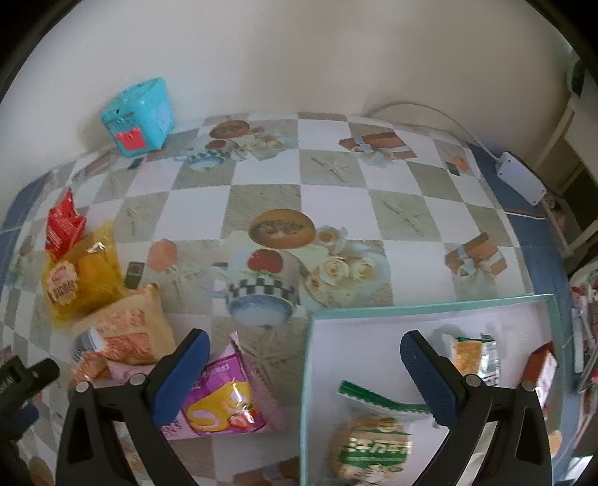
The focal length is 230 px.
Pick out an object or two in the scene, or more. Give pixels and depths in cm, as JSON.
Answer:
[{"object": "pink-purple roll-cake packet", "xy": [221, 396], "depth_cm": 9.7}, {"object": "light-green-rimmed tray", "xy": [411, 308], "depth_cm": 13.3}]

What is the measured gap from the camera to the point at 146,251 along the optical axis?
0.550ft

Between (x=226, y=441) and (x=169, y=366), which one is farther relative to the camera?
(x=226, y=441)

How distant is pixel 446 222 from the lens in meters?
0.205

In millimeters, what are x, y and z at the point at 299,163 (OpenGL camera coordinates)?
(-4, 105, -225)

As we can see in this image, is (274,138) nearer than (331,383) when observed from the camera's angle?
No

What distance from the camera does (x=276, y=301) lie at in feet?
0.521

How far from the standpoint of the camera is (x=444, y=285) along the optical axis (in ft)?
0.565

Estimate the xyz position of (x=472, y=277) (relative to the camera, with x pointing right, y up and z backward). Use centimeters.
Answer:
(16.4, -1.4, -17.8)

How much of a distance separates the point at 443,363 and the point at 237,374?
98 millimetres

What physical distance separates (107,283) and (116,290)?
11 mm

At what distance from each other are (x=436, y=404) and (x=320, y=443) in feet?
0.289

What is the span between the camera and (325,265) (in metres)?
0.174

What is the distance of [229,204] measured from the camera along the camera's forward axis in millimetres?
194

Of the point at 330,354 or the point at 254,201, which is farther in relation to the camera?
the point at 254,201

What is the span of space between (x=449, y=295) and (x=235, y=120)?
324 millimetres

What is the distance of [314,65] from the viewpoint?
21.9cm

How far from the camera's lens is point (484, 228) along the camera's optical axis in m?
0.209
